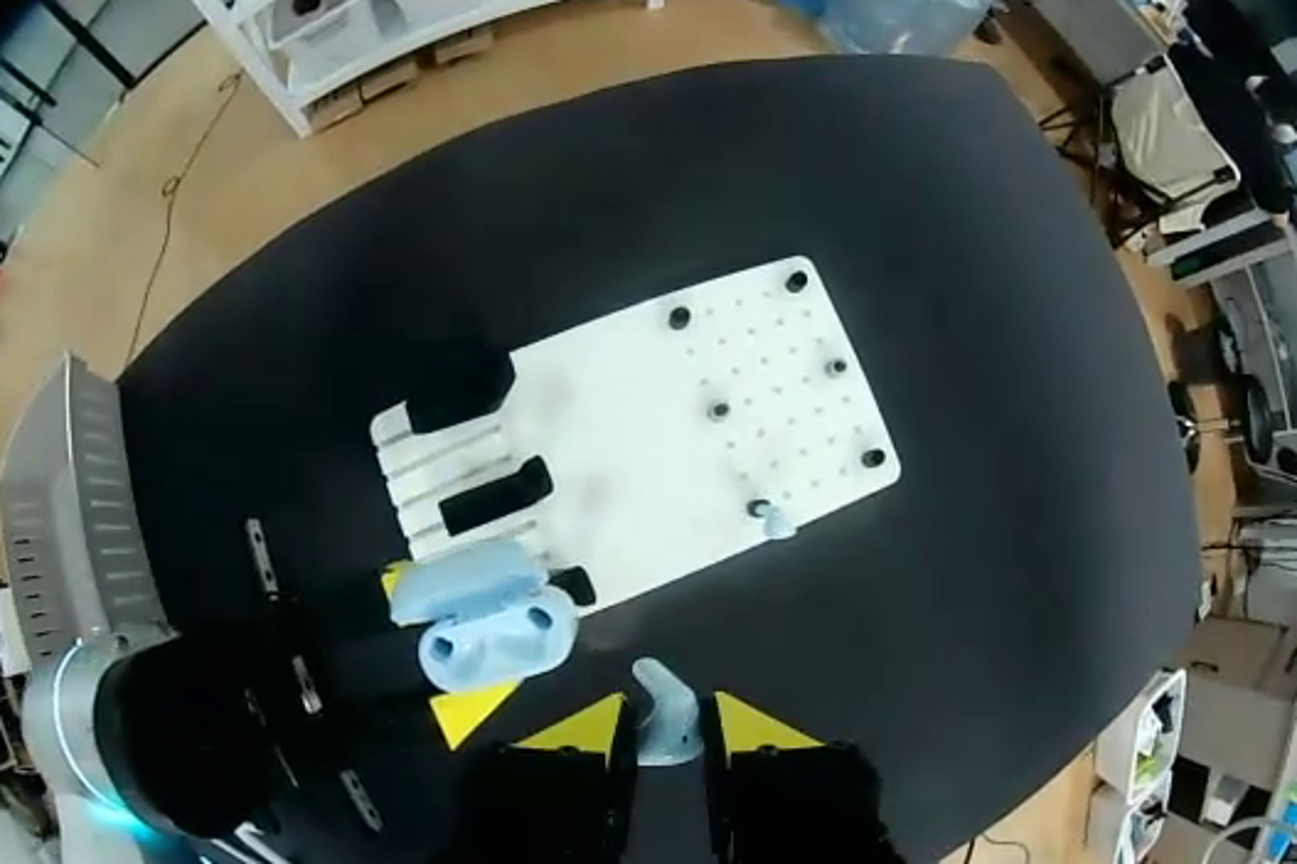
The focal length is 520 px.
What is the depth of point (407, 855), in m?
0.276
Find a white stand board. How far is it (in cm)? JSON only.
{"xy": [673, 409], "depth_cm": 29.4}
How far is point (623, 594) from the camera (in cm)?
29.2
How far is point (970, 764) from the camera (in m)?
0.330
